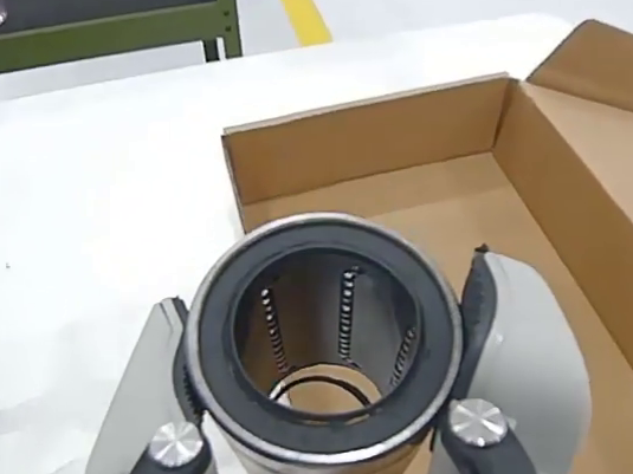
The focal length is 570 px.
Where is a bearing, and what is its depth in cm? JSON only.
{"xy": [318, 467], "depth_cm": 9.7}
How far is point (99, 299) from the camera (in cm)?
37.5
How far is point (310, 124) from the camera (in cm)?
37.6
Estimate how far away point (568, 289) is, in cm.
36.5
